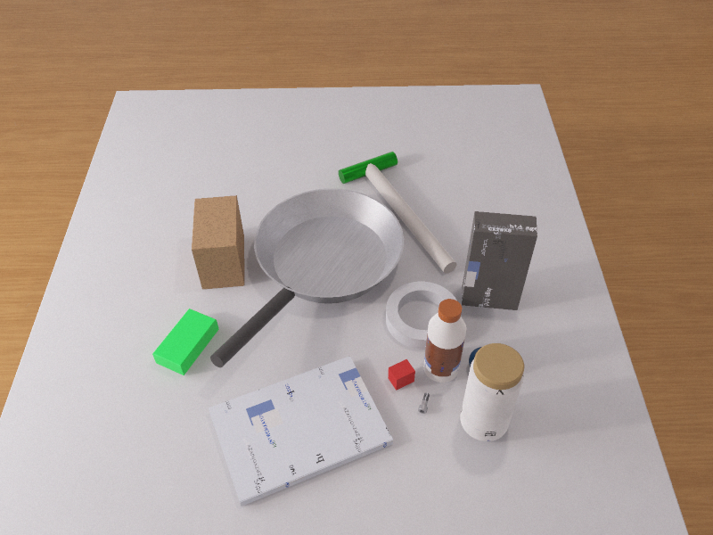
less depth (the book at (298, 429) vs the pan at (320, 253)): the book
viewer distance to the box at (218, 242): 41 in
the bottle at (445, 342) distance from lens: 36 in
further back: the spot at (25, 156) or the spot at (499, 254): the spot at (25, 156)
the spot at (341, 337) camera distance: 41 in
the spot at (557, 382) range from camera: 39 in
depth reading for the spot at (268, 315): 40 in
